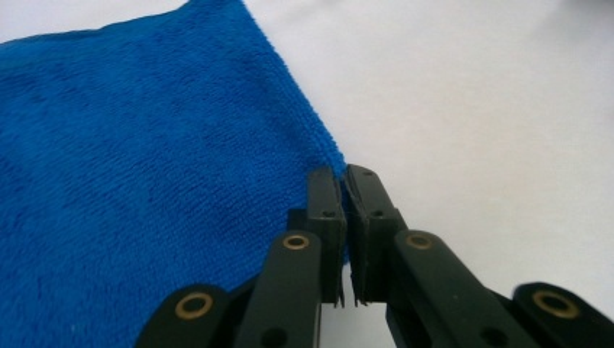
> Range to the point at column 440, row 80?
I'd say 19.1 cm.
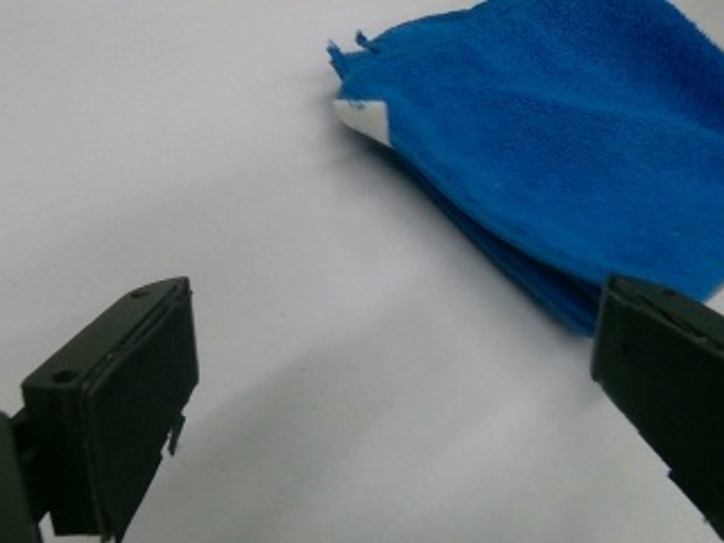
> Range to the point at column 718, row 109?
I'd say 21.0 cm.
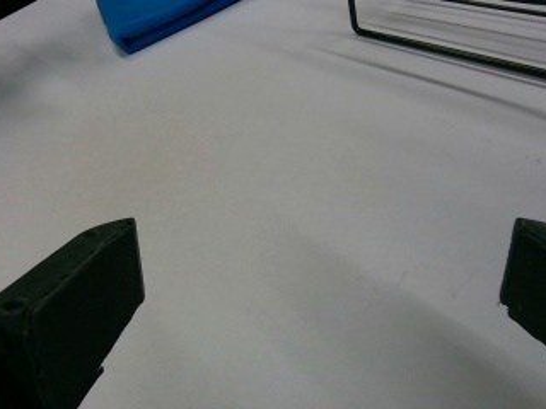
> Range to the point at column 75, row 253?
I'd say 7.3 cm.
